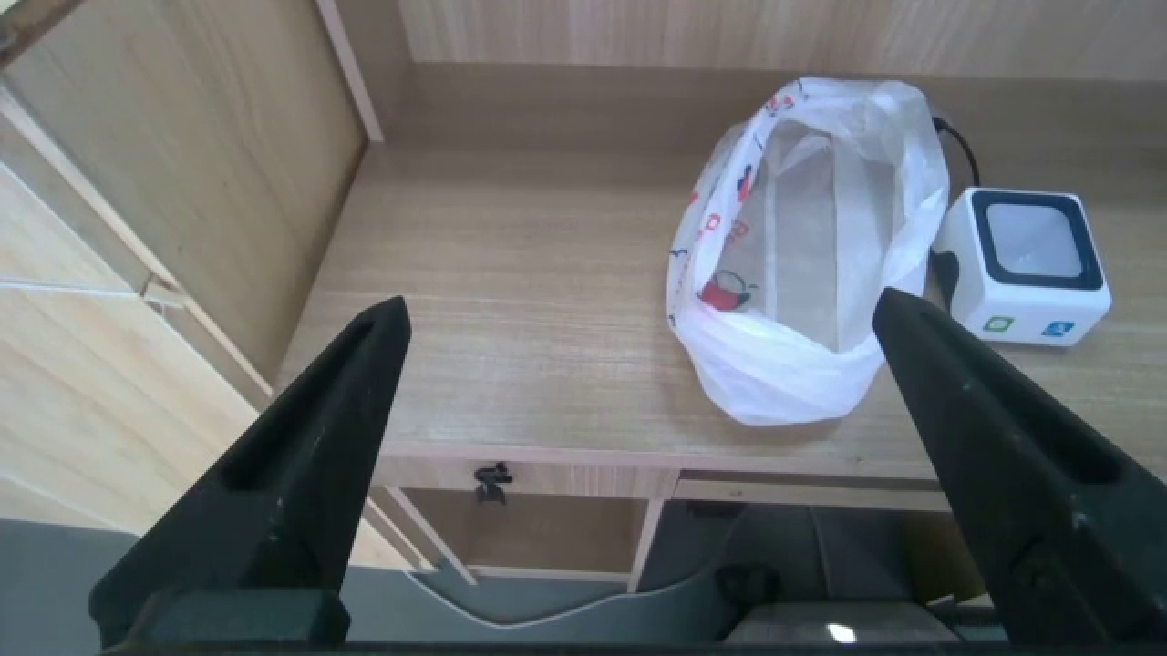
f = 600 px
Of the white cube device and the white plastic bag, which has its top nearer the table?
It's the white cube device.
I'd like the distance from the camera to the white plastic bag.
Approximately 55.5 centimeters.
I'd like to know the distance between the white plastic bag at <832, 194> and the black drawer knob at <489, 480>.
39.9 centimeters
